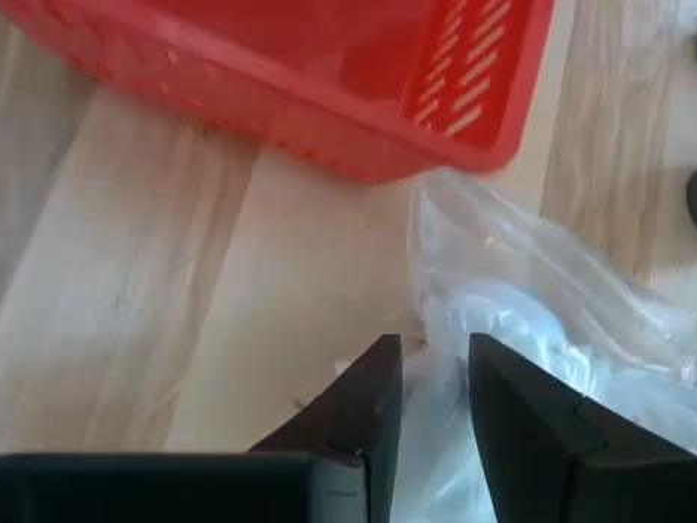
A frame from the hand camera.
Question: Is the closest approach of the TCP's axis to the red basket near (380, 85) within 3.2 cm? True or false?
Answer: false

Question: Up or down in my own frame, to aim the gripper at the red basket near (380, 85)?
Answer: up

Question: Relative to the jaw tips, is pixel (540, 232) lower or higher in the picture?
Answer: higher

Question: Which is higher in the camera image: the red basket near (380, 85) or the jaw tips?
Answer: the red basket near (380, 85)

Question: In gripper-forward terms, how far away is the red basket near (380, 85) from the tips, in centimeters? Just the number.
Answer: 6.0

